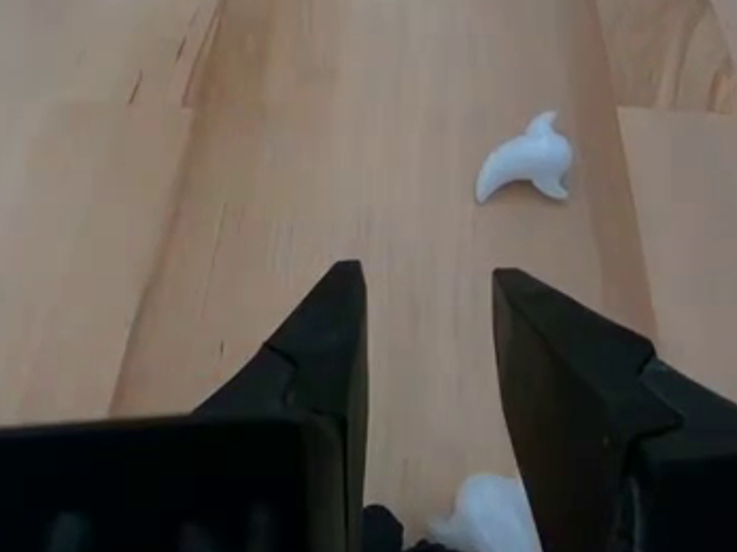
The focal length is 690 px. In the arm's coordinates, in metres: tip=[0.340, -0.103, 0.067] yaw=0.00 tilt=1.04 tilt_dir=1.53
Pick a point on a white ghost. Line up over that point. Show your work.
White ghost: at (487, 525)
Spot straight below the gripper: (423, 451)
Gap right in the image ≈ 0.013 m
Gap up in the image ≈ -0.018 m
Image right, in the arm's axes = (cos(yaw), sin(yaw)) = (cos(0.00), sin(0.00)) = (1.000, 0.000)
Image up, in the arm's axes = (-sin(yaw), cos(yaw)) = (0.000, 1.000)
Move = gap right × image right + gap up × image up = 0.013 × (1.000, 0.000) + (-0.018) × (0.000, 1.000) = (0.013, -0.018) m
Goal = tip + move = (0.340, -0.103) + (0.013, -0.018) = (0.353, -0.121) m
Length of the move = √(0.013² + (-0.018)²) = 0.022 m
Lined up before the move (within 0.02 m)? 0.022 ≥ 0.02, so no
